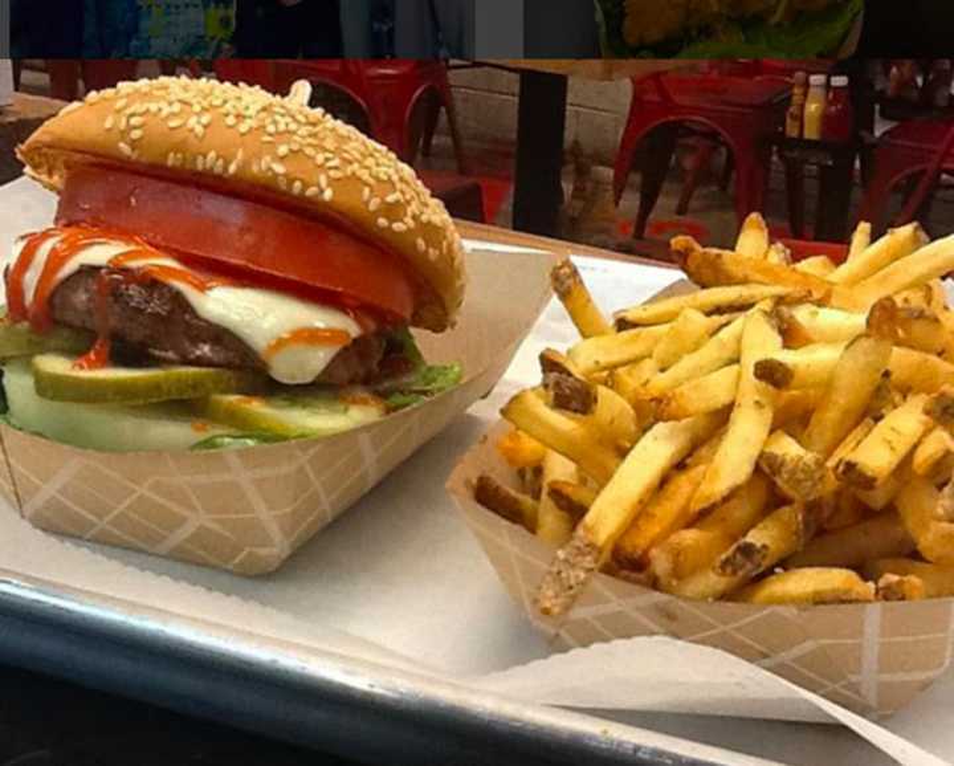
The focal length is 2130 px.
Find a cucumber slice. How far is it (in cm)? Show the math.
Position in the image: (134, 381)
Edge pixels: (36, 381), (261, 383)
Size in pixels = √((261 - 36)² + (383 - 381)²) = 225 px
Physical size ≈ 5.4 cm
Distance = focal length × physical size / size in pixels = 2130 × 5.4 / 225 = 51.1 cm
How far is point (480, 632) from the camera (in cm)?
49.2
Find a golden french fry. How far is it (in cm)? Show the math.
Position in the image: (742, 418)
Edge pixels: (716, 502), (766, 314)
Size in pixels = √((766 - 716)² + (502 - 314)²) = 195 px
Physical size ≈ 4.0 cm
Distance = focal length × physical size / size in pixels = 2130 × 4.0 / 195 = 43.7 cm
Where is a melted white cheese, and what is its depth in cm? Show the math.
Position in the image: (228, 312)
Edge pixels: (16, 243), (339, 349)
Size in pixels = √((339 - 16)² + (349 - 243)²) = 340 px
Physical size ≈ 8.2 cm
Distance = focal length × physical size / size in pixels = 2130 × 8.2 / 340 = 51.4 cm
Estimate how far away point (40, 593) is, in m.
0.470
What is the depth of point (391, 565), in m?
0.522
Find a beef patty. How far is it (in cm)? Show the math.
Position in the image: (186, 329)
Edge pixels: (51, 300), (376, 371)
Size in pixels = √((376 - 51)² + (371 - 300)²) = 333 px
Physical size ≈ 8.1 cm
Distance = focal length × physical size / size in pixels = 2130 × 8.1 / 333 = 51.8 cm
